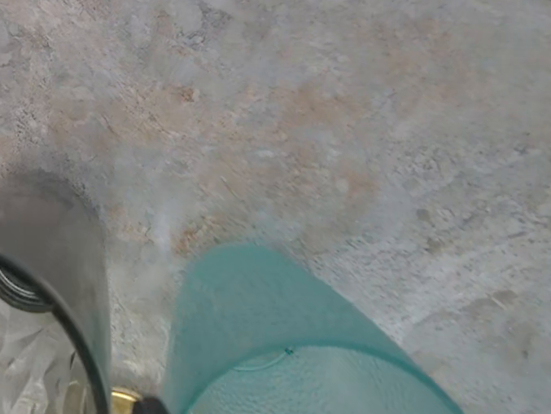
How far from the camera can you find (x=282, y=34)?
0.843 ft

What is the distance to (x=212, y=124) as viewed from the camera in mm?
258

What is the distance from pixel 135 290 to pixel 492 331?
15.6cm

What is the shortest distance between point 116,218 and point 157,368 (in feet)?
0.232

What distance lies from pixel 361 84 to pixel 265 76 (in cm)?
4.1

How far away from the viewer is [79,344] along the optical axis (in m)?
0.119

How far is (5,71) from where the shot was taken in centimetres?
23.1

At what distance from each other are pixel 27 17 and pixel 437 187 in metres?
0.197

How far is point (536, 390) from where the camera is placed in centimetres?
31.1

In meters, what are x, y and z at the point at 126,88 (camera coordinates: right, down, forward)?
(-0.066, -0.050, 0.246)

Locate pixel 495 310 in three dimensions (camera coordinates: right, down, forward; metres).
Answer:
(0.086, 0.039, 0.301)

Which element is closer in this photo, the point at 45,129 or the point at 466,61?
the point at 45,129

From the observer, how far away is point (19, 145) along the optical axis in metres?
0.239

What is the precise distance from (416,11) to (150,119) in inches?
4.83

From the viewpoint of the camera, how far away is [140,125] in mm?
251

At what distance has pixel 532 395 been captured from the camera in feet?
1.021

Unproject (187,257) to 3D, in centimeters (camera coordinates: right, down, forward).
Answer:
(-4.2, 2.3, 26.8)

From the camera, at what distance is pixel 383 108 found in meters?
0.273

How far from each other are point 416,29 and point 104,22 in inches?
5.35
